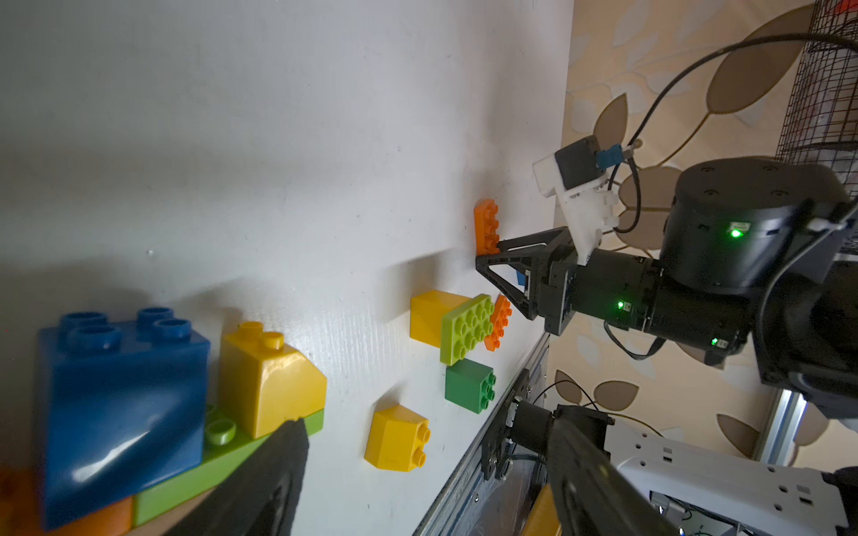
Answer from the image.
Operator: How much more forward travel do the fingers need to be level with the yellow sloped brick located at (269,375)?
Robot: Around 1.9 cm.
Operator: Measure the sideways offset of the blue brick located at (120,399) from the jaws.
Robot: 7.9 cm to the left.
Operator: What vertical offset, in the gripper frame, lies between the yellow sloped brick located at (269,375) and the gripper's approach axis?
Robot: 0.5 cm up.
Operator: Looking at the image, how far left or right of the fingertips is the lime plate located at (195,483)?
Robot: 7.3 cm to the left.
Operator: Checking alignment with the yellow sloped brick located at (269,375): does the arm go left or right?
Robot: Left.
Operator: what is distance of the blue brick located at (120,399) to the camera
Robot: Around 7.7 cm.
